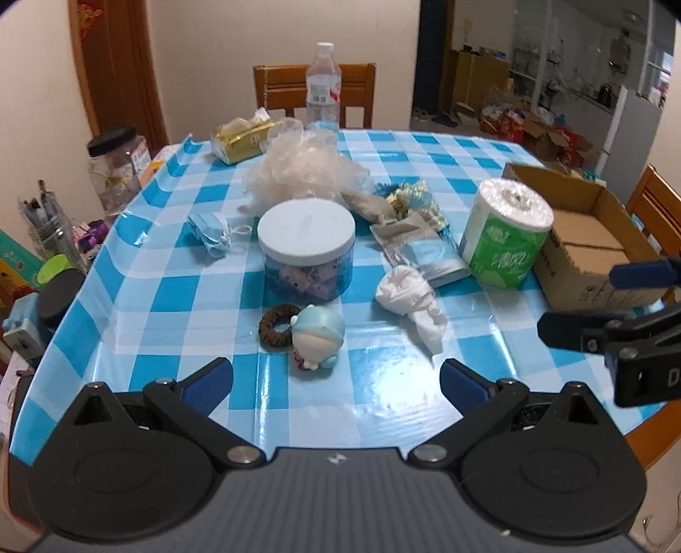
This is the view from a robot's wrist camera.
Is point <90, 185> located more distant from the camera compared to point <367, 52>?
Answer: Nope.
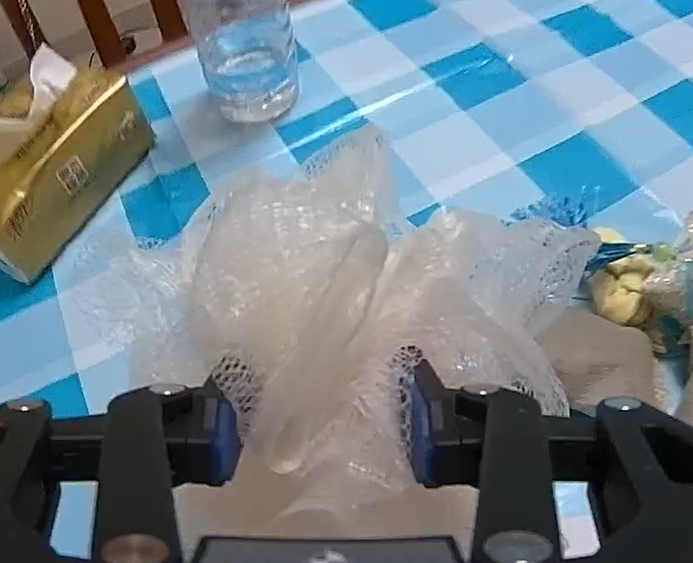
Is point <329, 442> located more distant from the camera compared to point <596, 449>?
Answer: Yep.
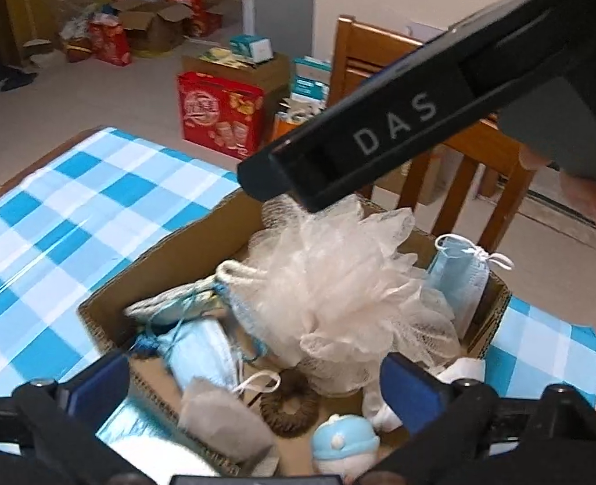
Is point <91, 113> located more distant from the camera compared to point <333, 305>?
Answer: Yep.
